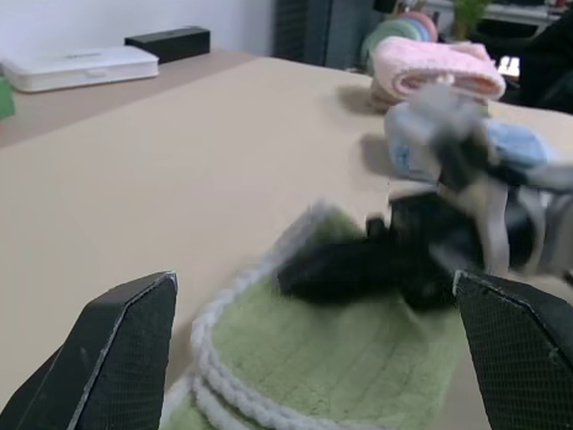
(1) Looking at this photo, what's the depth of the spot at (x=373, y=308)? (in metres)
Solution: 0.264 metres
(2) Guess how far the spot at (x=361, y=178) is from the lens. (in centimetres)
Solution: 46.0 centimetres
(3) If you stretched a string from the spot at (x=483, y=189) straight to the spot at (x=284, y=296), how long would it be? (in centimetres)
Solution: 11.7 centimetres
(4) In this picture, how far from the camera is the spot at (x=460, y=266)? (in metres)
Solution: 0.249 metres
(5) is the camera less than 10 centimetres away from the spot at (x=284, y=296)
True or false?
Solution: false
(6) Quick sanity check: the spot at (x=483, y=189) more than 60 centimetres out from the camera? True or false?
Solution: false
